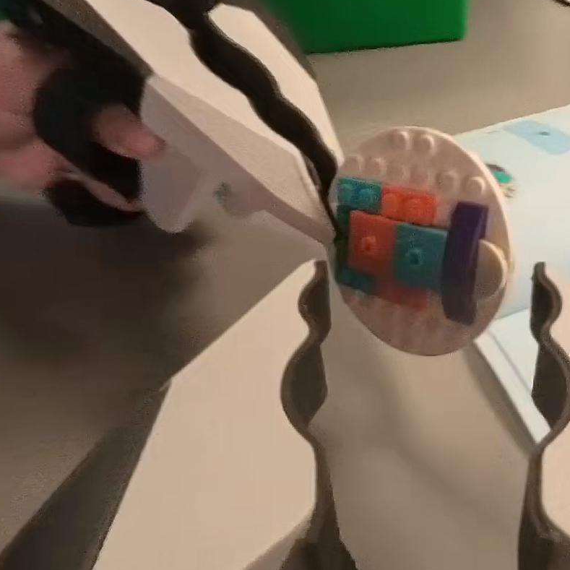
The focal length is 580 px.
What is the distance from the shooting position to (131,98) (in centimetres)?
18.2

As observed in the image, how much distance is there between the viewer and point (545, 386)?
0.324ft

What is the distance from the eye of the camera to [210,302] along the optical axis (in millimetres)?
244

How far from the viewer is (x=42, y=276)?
0.911ft

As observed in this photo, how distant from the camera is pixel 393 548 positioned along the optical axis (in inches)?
6.25

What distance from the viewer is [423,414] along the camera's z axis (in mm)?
185

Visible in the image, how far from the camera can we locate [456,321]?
15.0 cm
